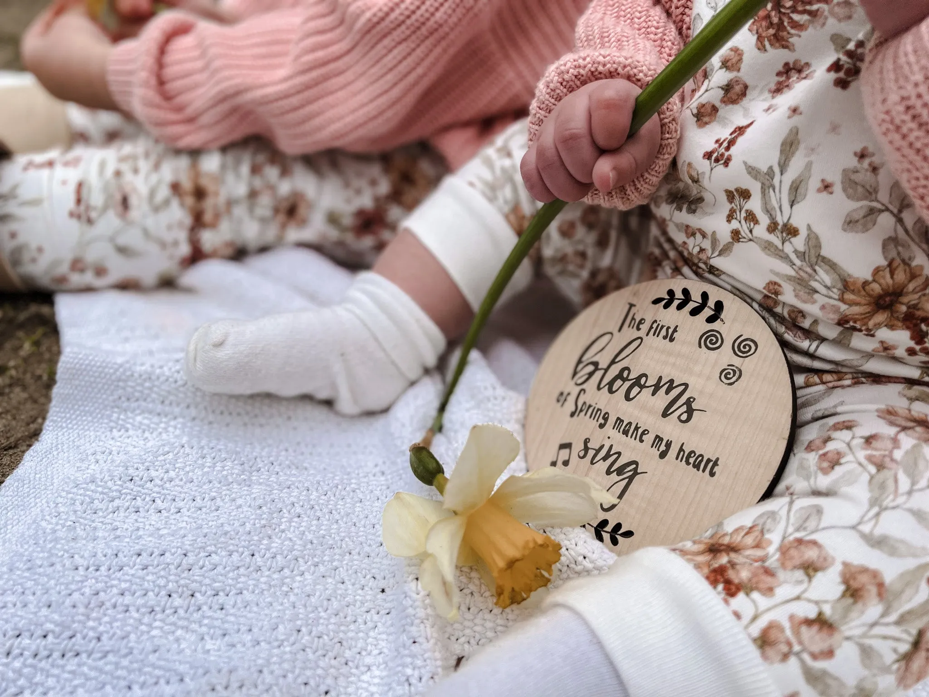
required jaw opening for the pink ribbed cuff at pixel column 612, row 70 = 0.055 m
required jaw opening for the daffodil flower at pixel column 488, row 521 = 0.069 m
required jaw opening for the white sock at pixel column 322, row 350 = 0.041 m
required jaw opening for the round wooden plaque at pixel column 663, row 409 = 0.099 m
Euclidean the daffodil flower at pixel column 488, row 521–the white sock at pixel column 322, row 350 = 0.117 m
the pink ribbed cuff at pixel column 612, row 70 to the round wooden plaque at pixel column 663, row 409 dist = 0.120 m
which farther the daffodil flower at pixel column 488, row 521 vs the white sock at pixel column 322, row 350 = The white sock
